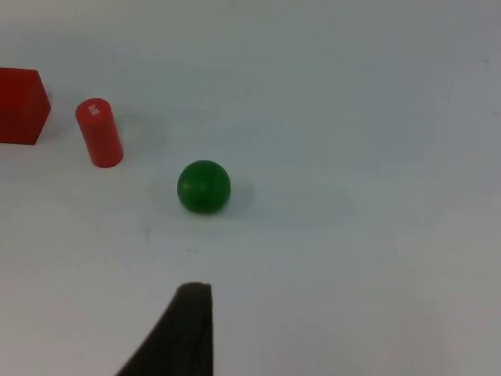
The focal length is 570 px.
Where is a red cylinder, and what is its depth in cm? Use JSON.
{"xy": [93, 112], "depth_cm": 46.6}
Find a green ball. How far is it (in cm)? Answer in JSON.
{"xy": [202, 185], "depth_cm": 44.8}
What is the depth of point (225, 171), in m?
0.465
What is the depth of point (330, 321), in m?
0.409
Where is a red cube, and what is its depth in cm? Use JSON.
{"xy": [8, 107], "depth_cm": 49.0}
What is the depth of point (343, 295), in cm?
42.2
